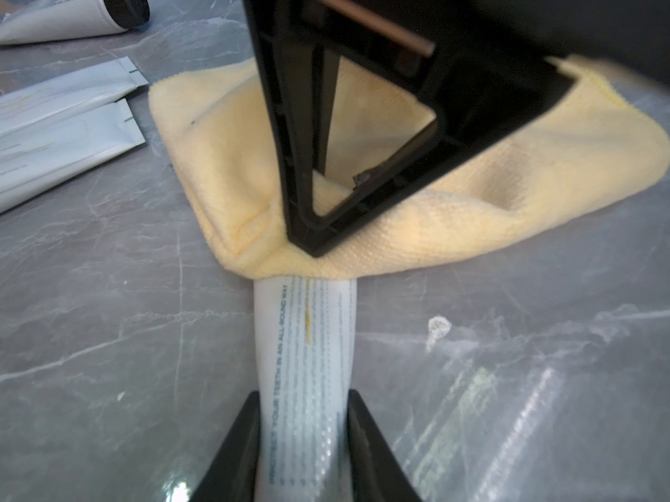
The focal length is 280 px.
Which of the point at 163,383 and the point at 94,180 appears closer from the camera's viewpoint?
the point at 163,383

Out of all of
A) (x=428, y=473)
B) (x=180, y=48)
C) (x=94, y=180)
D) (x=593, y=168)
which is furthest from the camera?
(x=180, y=48)

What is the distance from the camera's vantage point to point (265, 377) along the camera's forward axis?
88mm

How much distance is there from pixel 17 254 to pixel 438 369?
208 millimetres

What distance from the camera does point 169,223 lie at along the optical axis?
0.447 feet

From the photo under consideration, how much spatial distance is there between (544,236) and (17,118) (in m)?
0.28

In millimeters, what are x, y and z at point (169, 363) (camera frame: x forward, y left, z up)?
(109, 68, -43)

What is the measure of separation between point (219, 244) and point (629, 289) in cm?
16.0

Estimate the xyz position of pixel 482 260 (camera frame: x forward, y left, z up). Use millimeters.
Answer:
(127, -61, -4)

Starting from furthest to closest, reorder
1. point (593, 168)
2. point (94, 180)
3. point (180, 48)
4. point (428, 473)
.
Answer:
point (180, 48) > point (94, 180) > point (593, 168) > point (428, 473)

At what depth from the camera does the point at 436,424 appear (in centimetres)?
10.2

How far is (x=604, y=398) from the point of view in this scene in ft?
0.35

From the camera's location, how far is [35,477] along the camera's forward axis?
0.302 ft

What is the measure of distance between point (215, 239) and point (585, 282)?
0.485 ft

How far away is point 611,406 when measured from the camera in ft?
0.34

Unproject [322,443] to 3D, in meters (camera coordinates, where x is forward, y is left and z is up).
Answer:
(0.080, 0.004, -0.051)

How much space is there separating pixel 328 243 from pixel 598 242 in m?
0.12

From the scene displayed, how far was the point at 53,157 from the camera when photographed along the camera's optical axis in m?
0.14

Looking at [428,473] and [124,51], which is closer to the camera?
[428,473]

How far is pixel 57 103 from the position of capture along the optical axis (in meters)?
0.15

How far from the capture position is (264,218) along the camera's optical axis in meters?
0.11

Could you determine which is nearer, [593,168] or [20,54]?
[593,168]

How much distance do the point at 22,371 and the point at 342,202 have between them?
0.490 feet
